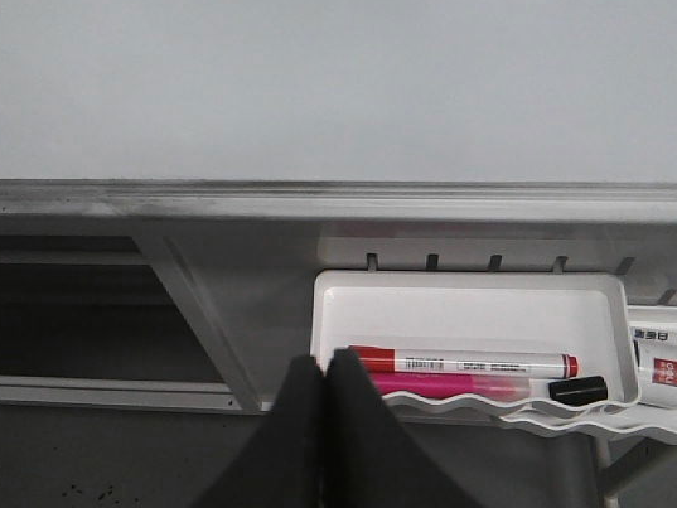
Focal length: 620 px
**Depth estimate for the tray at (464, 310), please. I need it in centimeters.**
~40.7 cm

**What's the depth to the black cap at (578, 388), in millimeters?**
~380 mm

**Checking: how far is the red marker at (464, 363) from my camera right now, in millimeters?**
~393 mm

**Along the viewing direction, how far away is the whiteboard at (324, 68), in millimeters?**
~280 mm

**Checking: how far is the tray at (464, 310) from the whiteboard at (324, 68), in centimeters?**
~19.7 cm

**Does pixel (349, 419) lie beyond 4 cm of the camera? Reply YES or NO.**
YES

